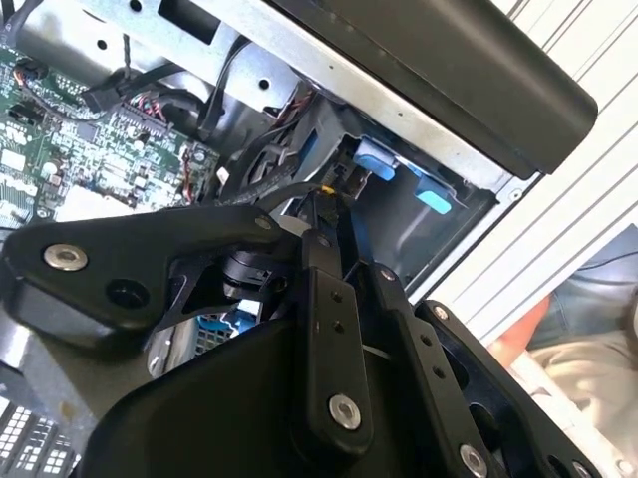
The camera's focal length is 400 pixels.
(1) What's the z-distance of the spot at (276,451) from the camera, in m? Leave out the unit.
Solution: 0.061
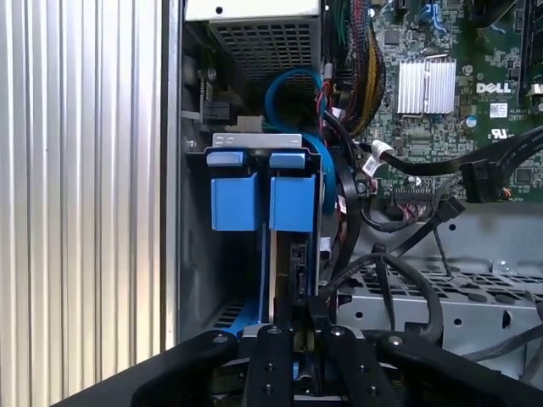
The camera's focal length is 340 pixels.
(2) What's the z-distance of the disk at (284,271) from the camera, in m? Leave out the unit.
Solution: 0.171
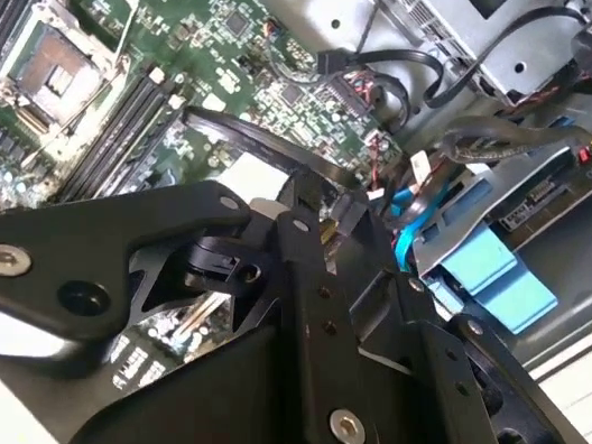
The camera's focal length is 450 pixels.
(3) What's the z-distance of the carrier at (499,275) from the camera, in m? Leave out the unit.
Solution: 0.196
